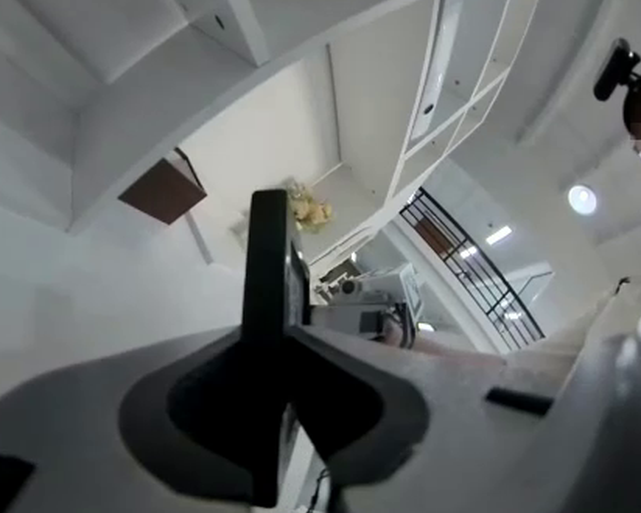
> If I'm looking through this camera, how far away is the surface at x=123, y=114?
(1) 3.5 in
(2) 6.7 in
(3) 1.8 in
(2) 6.7 in
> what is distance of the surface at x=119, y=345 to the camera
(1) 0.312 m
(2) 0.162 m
(2) 0.162 m
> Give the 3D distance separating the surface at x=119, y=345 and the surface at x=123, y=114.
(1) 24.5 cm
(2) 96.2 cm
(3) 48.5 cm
(1) 24.5 cm
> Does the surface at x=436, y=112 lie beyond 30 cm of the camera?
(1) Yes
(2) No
(1) Yes
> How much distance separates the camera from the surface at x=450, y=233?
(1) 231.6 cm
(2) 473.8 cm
(2) 473.8 cm
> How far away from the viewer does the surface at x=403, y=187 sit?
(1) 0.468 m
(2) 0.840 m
(2) 0.840 m
